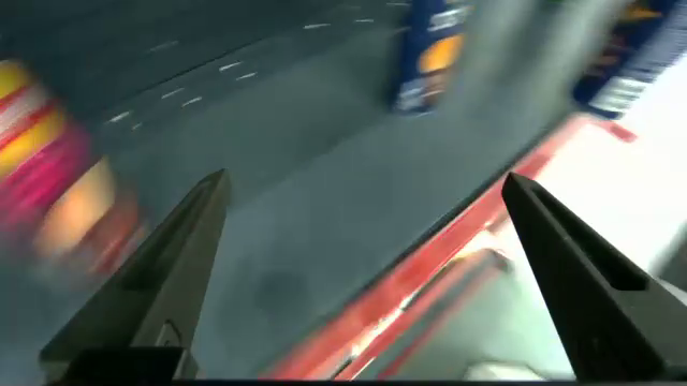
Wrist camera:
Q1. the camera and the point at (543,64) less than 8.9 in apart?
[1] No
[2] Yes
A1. [1] No

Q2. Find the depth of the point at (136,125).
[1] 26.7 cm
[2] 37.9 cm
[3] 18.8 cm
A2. [2] 37.9 cm

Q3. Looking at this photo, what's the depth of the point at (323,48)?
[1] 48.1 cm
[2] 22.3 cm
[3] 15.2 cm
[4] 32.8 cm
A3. [1] 48.1 cm

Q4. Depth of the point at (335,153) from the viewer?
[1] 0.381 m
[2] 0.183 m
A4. [1] 0.381 m

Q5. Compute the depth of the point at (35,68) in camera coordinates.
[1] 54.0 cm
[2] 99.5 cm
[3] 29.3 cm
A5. [3] 29.3 cm

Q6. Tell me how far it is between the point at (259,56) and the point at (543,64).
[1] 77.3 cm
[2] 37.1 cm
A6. [2] 37.1 cm

